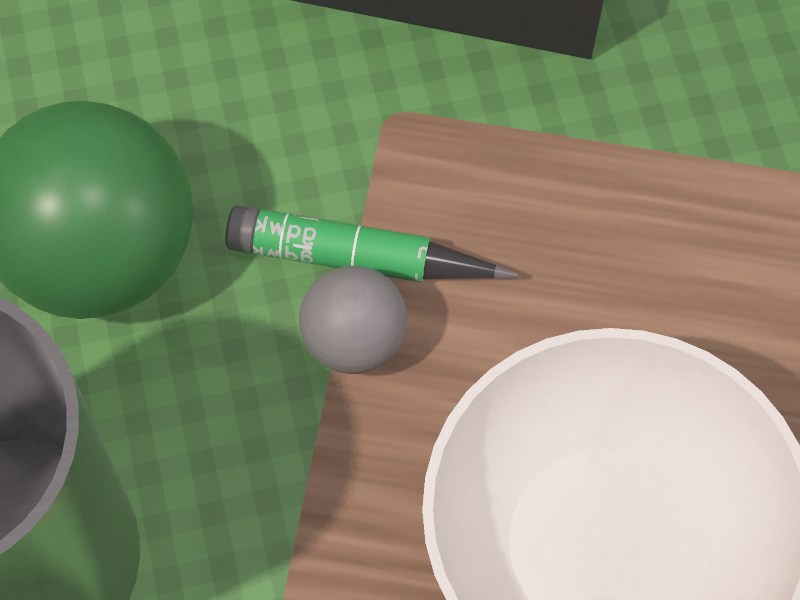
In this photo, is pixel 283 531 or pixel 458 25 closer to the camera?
pixel 283 531

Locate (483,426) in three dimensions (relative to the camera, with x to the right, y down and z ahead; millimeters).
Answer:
(25, 38, 534)

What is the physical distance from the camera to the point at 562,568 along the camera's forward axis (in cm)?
53.6

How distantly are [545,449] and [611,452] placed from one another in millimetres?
21

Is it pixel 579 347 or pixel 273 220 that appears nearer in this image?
pixel 579 347

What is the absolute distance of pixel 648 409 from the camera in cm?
54.7

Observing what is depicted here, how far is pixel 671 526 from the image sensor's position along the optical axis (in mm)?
541

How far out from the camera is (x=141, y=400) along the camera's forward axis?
22.15 inches

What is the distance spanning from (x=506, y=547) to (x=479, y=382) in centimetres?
5.2

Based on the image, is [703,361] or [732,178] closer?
[703,361]

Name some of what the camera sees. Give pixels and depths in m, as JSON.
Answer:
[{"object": "ball", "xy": [89, 209], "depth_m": 0.520}]

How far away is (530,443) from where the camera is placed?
546mm

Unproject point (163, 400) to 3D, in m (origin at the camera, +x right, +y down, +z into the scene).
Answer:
(-0.074, 0.031, 0.563)

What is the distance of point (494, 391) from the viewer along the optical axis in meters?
0.530

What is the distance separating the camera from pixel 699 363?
0.530 m

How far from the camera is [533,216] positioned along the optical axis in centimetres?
58.8

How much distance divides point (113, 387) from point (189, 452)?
0.033 m

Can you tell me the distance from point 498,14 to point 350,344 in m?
0.133
